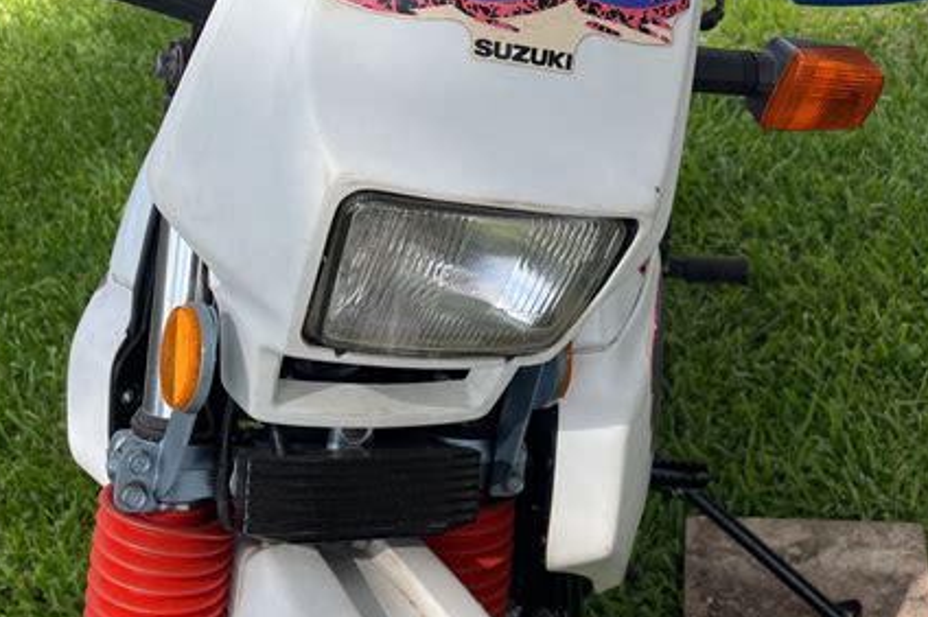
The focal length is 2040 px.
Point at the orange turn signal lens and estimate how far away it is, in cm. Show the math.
Pixel: (824, 90)
Endpoints: (760, 117), (880, 71)
Size in pixels = sqrt((880 - 760)^2 + (117 - 71)^2) = 129 px
True size: about 8.4 cm
Distance from the camera = focal length * true size / size in pixels = 2040 * 8.4 / 129 = 132.8 cm
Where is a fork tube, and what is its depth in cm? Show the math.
Pixel: (165, 300)
Endpoints: (149, 414), (178, 233)
Size in pixels = sqrt((178 - 149)^2 + (414 - 233)^2) = 183 px
True size: about 11.9 cm
Distance from the camera = focal length * true size / size in pixels = 2040 * 11.9 / 183 = 132.7 cm
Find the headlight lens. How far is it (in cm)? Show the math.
Pixel: (456, 278)
Endpoints: (318, 287), (611, 268)
Size in pixels = sqrt((611 - 318)^2 + (287 - 268)^2) = 294 px
True size: about 16.4 cm
Distance from the camera = focal length * true size / size in pixels = 2040 * 16.4 / 294 = 113.8 cm
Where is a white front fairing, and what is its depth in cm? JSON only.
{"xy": [408, 106], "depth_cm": 108.1}
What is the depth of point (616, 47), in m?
1.13
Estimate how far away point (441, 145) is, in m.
1.08
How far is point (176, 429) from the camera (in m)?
1.26
